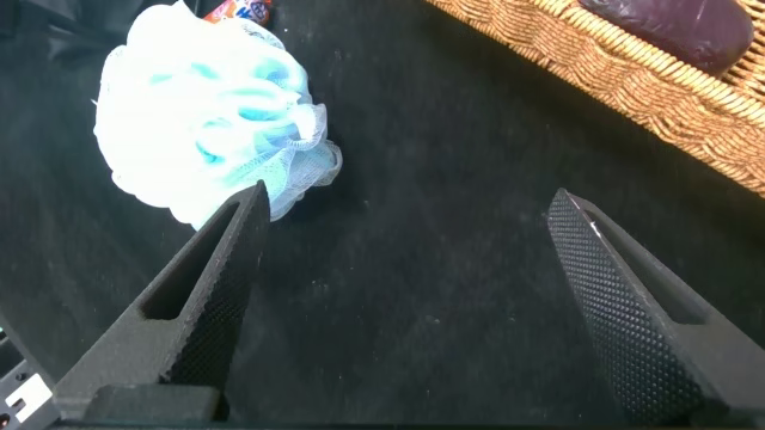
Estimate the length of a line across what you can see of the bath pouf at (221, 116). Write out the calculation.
Physical span ≈ 12.6 cm
Edges: (171, 211), (267, 31)
Apparent span = √((267 − 171)² + (211 − 31)²) = 204 px
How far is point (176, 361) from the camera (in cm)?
6.8
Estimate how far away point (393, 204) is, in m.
0.28
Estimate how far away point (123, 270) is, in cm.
33.6
